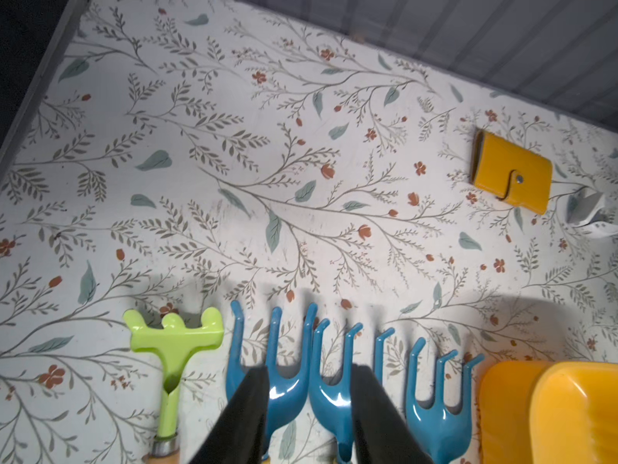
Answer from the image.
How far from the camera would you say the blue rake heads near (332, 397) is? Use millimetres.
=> Roughly 235 mm
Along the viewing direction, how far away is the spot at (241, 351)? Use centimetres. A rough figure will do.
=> Roughly 23 cm
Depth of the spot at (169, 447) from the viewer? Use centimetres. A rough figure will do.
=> Roughly 19 cm
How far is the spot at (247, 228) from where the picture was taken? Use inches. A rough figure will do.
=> Roughly 10 in
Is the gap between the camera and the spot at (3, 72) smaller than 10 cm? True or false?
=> False
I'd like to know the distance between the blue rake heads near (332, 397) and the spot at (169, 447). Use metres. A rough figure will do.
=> Roughly 0.13 m
